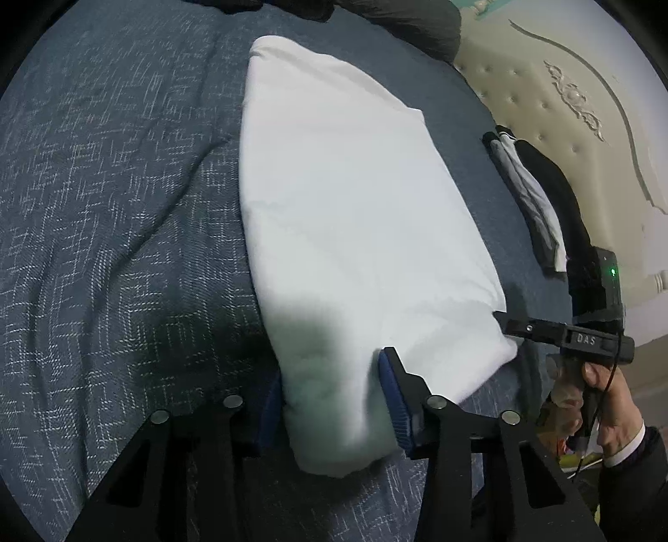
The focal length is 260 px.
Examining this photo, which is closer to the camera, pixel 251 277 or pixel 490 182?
pixel 251 277

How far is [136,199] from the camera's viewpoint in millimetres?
103

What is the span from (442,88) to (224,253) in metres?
0.787

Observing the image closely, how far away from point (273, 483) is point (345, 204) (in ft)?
0.550

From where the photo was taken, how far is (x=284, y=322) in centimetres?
11.8

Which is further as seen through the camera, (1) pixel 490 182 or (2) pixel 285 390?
(1) pixel 490 182

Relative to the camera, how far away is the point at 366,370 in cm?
11.8

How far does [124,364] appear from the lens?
82mm

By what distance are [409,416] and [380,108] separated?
277 millimetres

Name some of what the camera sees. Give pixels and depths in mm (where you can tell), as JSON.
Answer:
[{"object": "white cloth", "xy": [355, 217], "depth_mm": 164}, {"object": "bedspread", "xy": [105, 209]}]

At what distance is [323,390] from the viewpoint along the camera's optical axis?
0.357ft

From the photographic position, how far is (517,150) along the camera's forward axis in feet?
1.473

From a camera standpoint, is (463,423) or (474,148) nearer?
(463,423)

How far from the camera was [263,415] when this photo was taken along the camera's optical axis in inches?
2.99

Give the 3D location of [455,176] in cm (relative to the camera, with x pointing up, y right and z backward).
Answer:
(15.5, 17.1, -31.6)

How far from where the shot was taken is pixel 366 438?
10.7cm

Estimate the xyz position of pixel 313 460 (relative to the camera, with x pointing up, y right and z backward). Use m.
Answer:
(-0.083, -0.010, -0.102)

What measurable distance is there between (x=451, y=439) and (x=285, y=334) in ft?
0.272
